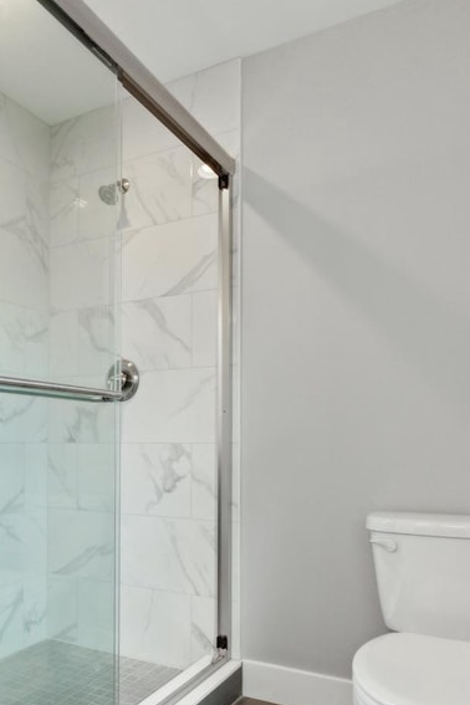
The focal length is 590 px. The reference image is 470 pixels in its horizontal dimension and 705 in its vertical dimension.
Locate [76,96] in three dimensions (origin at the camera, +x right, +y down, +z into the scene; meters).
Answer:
(-0.44, -0.70, 1.66)

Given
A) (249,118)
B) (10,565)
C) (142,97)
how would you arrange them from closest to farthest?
(10,565), (142,97), (249,118)

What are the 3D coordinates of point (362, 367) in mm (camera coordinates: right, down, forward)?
(416, 55, 1985)

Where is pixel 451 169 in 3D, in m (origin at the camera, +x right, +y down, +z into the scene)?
(0.67, -0.56, 1.94)

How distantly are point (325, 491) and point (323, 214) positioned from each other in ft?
3.12

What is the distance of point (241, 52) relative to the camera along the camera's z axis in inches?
91.1

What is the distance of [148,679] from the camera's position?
2017 millimetres

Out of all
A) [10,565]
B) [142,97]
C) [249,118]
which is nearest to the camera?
[10,565]

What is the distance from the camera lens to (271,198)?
7.26 ft

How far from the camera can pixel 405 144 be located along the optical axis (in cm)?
201

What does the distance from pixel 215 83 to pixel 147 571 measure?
193 cm

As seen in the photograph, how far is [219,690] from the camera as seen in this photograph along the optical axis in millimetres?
1867

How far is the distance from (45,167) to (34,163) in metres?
0.03

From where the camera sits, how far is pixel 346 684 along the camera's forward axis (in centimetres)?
188

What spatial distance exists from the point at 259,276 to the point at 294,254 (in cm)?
15

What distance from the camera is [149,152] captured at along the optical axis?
2465 millimetres

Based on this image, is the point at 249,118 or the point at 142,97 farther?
the point at 249,118

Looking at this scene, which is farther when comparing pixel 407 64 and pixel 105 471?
pixel 407 64

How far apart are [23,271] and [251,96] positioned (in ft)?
4.11

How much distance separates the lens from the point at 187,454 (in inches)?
89.0

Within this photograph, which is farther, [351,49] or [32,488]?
[351,49]

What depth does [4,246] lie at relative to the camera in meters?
1.47

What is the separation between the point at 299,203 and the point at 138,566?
152 cm
